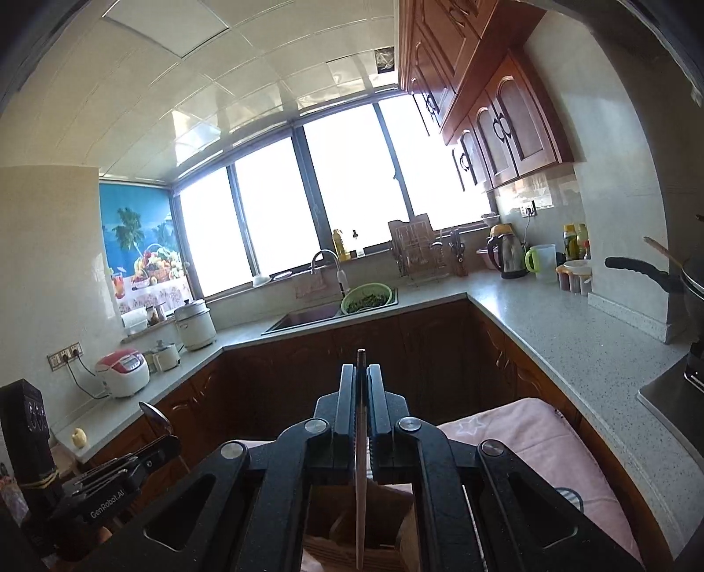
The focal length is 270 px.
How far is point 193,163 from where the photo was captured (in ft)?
5.787

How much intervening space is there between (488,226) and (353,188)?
0.937 meters

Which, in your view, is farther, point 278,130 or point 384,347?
point 278,130

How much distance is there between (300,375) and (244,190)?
4.752 feet

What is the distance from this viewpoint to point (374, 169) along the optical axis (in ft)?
5.571

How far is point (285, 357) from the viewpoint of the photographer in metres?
1.324

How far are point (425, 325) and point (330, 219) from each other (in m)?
1.030

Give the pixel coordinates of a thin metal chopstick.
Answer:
[360,467]

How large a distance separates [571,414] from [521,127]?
85.6 cm

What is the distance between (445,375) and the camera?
122.6cm

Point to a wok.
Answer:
(687,282)

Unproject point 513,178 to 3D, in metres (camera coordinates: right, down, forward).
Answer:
(0.599, -0.472, 0.839)

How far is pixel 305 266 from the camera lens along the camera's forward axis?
184.9cm

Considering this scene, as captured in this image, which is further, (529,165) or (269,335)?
(269,335)

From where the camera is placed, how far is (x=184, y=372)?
109.8 cm

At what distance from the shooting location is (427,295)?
4.172 feet

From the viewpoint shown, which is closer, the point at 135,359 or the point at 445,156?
the point at 135,359

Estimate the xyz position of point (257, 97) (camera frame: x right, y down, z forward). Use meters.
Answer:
(-0.617, -1.258, 1.242)

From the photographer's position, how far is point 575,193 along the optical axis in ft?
2.432
